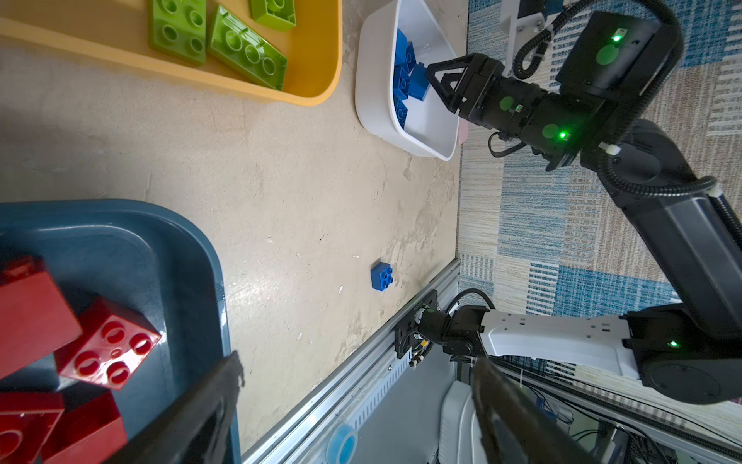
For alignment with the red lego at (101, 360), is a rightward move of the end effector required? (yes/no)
No.
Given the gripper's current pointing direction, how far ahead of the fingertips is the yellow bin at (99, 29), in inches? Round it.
I'd say 5 in.
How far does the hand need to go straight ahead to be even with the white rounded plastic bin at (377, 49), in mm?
Approximately 303 mm.
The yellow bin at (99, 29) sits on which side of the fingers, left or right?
Looks like left.
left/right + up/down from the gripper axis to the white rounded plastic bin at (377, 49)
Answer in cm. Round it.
Move 2 cm right and 12 cm up.
